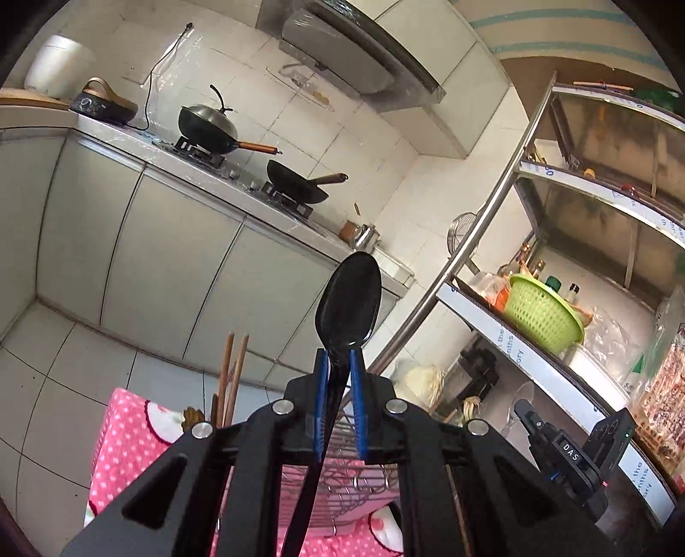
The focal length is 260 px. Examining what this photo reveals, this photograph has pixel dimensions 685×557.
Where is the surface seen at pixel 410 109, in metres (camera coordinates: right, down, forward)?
(0.347, -0.886, 1.039)

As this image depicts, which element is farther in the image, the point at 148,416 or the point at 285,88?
the point at 285,88

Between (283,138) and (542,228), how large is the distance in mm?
1238

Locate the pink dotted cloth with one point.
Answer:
(124, 441)

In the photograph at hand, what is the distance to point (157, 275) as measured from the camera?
74.9 centimetres

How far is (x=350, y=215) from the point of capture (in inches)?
60.17

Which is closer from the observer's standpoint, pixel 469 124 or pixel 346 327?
pixel 346 327

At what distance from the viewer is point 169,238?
71.5 cm

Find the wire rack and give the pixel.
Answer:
(342, 476)

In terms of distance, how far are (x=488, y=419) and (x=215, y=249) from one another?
1.061 metres

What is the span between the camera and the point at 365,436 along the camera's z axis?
71 millimetres

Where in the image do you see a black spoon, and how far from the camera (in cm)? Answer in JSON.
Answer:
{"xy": [349, 300], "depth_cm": 12.8}

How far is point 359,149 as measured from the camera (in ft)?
4.438

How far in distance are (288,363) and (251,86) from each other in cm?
137.9

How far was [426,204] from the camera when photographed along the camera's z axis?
1305 millimetres

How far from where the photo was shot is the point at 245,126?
1.071m

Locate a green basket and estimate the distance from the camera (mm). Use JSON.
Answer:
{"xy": [541, 317], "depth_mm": 367}

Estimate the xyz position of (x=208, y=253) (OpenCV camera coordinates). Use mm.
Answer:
(-436, -125, 793)

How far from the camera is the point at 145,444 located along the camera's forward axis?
24.4 cm

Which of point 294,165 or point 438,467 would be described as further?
point 294,165

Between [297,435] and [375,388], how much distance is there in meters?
0.036
